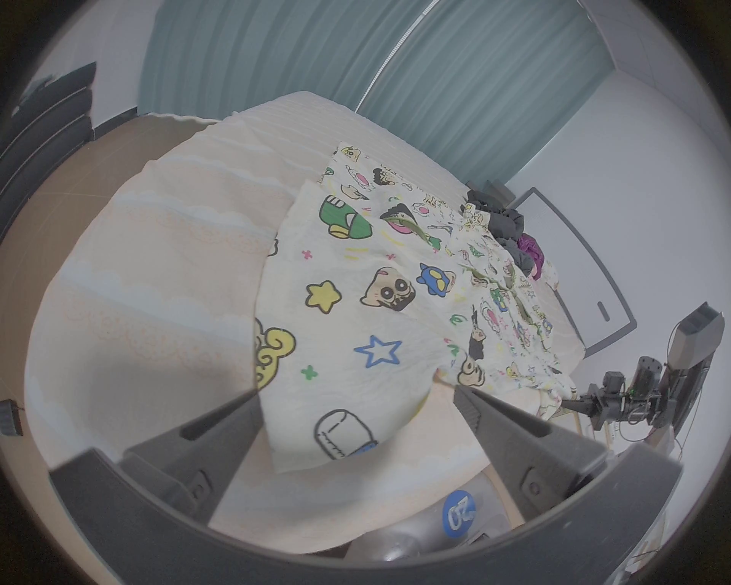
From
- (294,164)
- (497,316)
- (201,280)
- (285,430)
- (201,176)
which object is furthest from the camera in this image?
(497,316)

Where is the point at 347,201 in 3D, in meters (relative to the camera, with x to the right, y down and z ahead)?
(-0.020, -0.106, 0.216)

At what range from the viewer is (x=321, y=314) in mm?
110

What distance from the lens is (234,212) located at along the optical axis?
128 millimetres

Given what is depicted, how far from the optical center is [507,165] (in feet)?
4.94

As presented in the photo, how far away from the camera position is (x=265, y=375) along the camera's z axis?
80 mm

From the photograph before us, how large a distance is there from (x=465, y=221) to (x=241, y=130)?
1.681 feet

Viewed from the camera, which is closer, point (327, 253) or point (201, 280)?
point (201, 280)

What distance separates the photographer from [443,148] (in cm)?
136.7

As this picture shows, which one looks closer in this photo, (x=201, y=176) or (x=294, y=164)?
(x=201, y=176)

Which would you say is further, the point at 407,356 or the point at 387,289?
the point at 387,289

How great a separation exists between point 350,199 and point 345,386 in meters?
0.20

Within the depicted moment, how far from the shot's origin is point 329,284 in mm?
123

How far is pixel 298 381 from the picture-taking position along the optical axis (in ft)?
0.28

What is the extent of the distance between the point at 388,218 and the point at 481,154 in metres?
1.99

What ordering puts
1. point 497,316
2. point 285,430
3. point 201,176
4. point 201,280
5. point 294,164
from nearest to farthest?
point 285,430 → point 201,280 → point 201,176 → point 294,164 → point 497,316

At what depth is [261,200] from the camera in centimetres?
15.1

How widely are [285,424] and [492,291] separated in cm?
34.5

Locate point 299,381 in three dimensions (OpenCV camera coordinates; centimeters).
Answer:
(-3.1, 4.1, 8.5)

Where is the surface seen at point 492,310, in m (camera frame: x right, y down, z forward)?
(0.178, 0.025, 0.246)

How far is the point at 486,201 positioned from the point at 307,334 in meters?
0.90

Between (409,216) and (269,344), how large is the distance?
200 millimetres

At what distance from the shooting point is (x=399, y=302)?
139 mm
